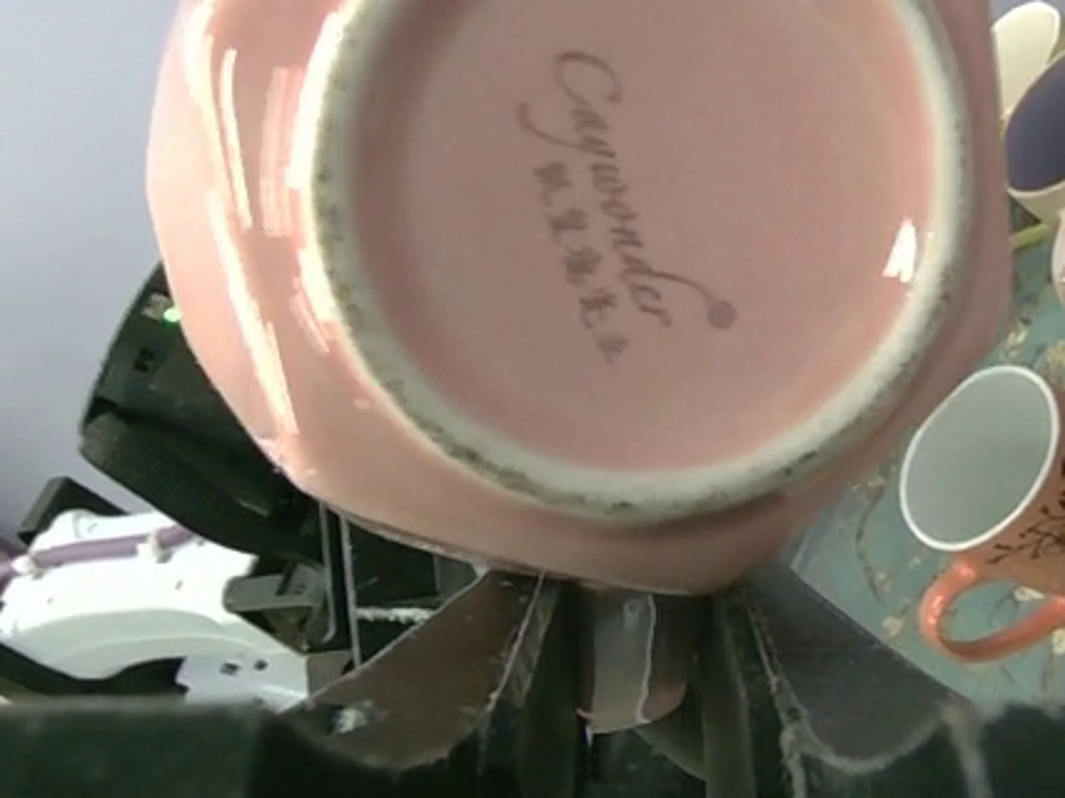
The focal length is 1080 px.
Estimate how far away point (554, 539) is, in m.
0.094
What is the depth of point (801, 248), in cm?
8.9
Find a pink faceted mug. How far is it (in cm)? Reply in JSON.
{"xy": [582, 223], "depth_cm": 8.6}
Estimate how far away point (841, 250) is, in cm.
8.9
